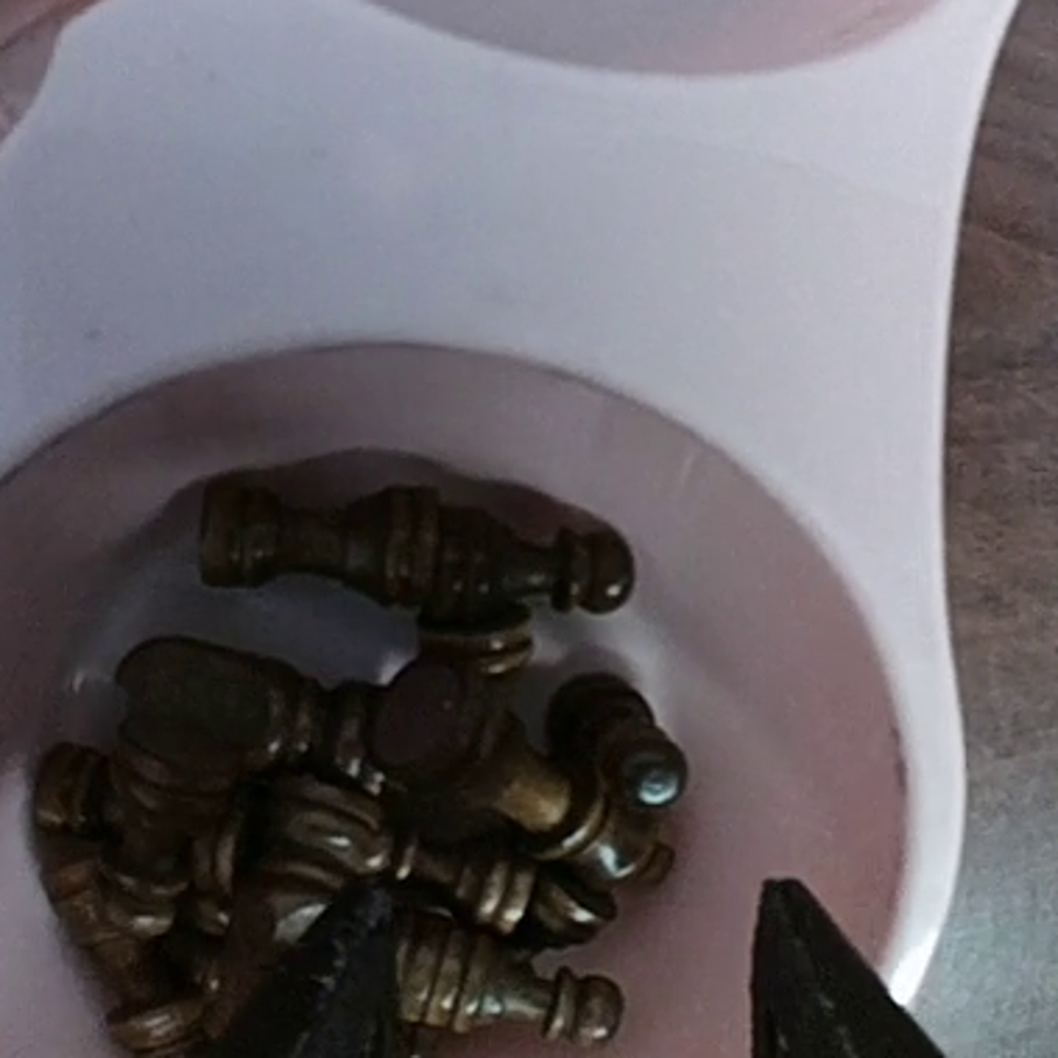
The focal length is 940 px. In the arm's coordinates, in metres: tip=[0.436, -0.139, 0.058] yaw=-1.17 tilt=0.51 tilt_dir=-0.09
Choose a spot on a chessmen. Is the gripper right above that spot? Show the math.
Chessmen: at (252, 788)
Going straight down, the gripper lands at: (527, 836)
Gap right in the image: about -0.036 m
Gap up in the image: about 0.008 m
Image right, in the arm's axes = (cos(yaw), sin(yaw)) = (cos(-1.17), sin(-1.17)) = (0.390, -0.921)
Image up, in the arm's axes = (-sin(yaw), cos(yaw)) = (0.921, 0.390)
Move = gap right * image right + gap up * image up = -0.036 * (0.390, -0.921) + 0.008 * (0.921, 0.390) = (-0.007, 0.036) m
New position = tip + move = (0.436, -0.139) + (-0.007, 0.036) = (0.429, -0.103) m
Length of the move = sqrt((-0.007)^2 + 0.036^2) = 0.037 m
Lined up (within 0.02 m)? 0.037 >= 0.02, so no
